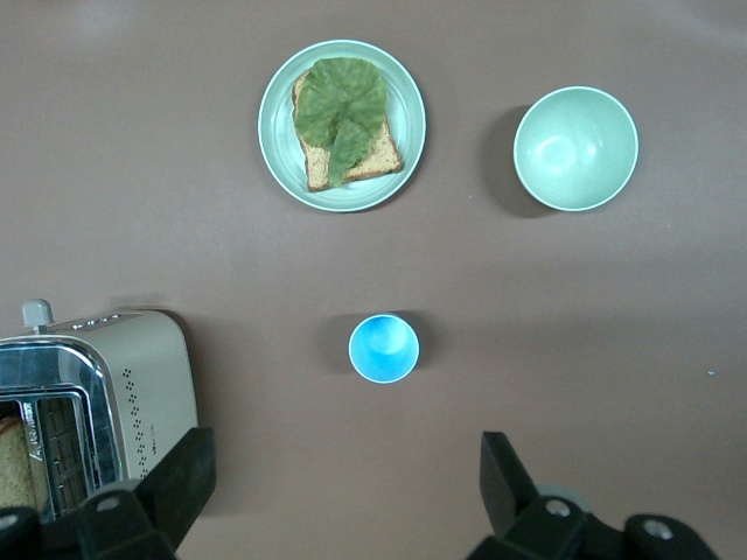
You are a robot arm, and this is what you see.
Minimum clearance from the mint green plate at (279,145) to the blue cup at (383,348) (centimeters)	13.0
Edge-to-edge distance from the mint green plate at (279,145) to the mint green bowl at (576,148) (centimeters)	10.1
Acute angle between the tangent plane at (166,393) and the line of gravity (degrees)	2
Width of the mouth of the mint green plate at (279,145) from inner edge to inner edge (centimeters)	18.9
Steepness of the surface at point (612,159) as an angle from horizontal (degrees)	56
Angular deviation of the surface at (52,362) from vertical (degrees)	88
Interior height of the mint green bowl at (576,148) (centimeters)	4.3
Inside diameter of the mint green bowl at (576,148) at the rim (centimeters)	12.4
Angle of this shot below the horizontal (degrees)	84
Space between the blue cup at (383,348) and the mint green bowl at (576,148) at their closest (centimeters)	21.3
